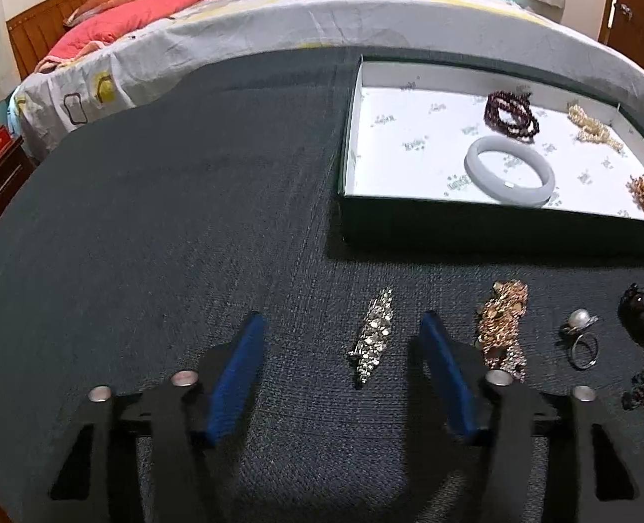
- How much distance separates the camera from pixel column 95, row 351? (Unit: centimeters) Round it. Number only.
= 13
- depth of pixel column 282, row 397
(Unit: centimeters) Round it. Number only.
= 12
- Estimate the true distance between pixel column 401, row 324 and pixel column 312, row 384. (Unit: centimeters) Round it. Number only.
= 5
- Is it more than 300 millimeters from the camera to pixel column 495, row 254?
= No
